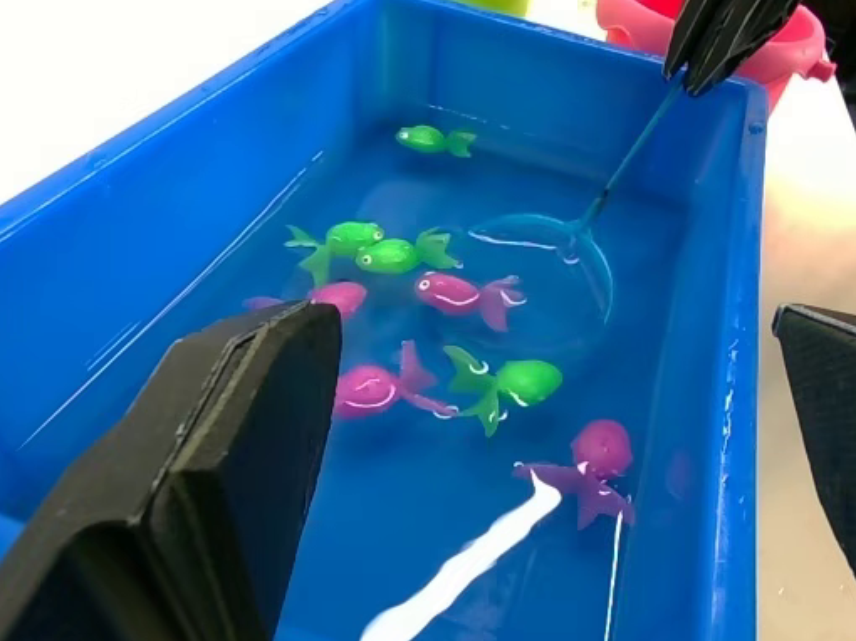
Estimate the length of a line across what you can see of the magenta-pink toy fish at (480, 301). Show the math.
True span: about 3.9 cm
Endpoints: (419, 299), (522, 304)
Span in the image = sqrt((522 - 419)^2 + (304 - 299)^2) = 103 px
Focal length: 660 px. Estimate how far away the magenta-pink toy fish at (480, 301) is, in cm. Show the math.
Distance = focal length * true span / span in the image = 660 * 3.9 / 103 = 25.0 cm
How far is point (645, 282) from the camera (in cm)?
27.5
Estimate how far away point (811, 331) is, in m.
0.090
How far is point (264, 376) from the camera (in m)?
0.066
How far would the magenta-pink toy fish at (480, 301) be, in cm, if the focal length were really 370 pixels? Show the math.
Distance = focal length * true span / span in the image = 370 * 3.9 / 103 = 14.0 cm
